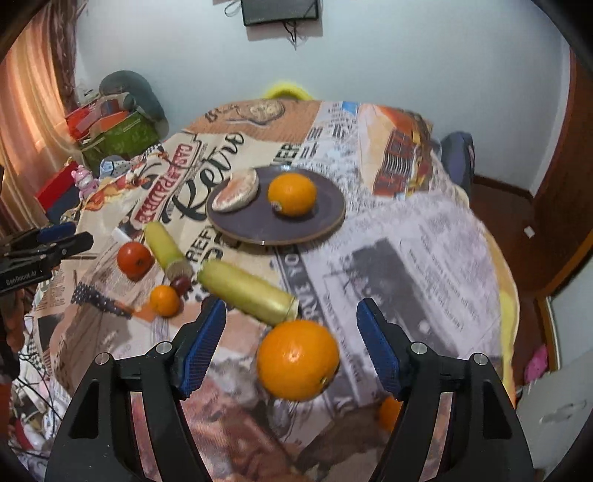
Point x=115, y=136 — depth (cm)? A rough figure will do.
99cm
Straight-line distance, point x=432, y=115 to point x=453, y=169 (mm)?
356mm
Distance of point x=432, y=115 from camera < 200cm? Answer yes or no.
yes
